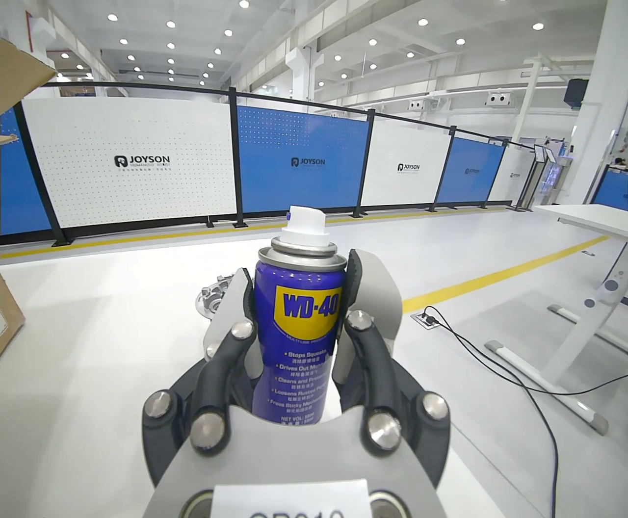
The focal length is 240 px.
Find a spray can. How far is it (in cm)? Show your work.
Pixel: (300, 272)
Endpoints: (255, 309), (337, 322)
Apparent size = √((337 - 255)² + (322 - 309)²) = 83 px
True size ≈ 3.5 cm
Distance from the camera = focal length × true size / apparent size = 240 × 3.5 / 83 = 10.1 cm
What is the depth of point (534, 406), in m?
0.784
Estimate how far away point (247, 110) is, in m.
2.004
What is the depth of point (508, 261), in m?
1.859
